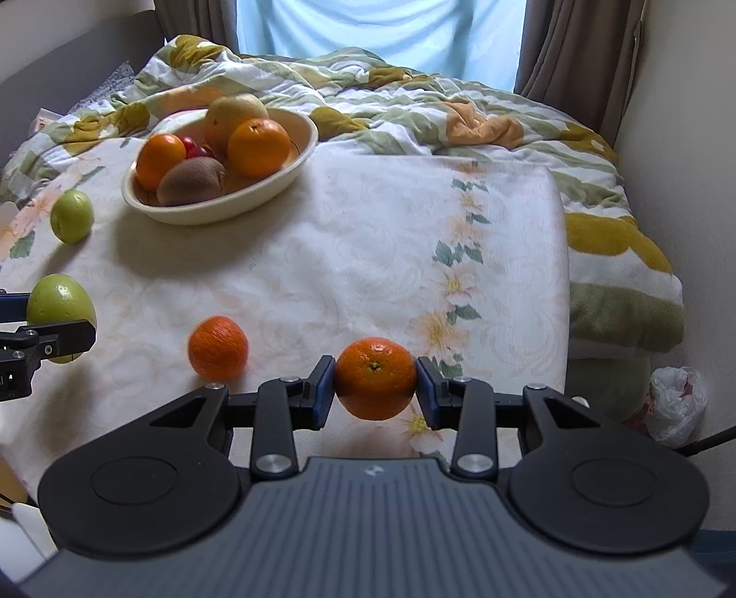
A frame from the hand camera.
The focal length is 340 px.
Which lies at a shorter distance from the camera: the mandarin located at x=375, y=377 or the floral cloth located at x=368, y=257?
the mandarin
Say how far the rumpled yellow-green quilt located at x=460, y=115 is from the mandarin located at x=375, y=377. Use metres.
0.793 m
Give me the range from the camera to the rumpled yellow-green quilt located at x=460, y=115. Use metres.
0.744 m
Depth reading at the spot at x=184, y=347? Use metres.
0.187 m
Distance from the spot at x=389, y=56 to the spot at x=350, y=44? Use metres.
0.182 m
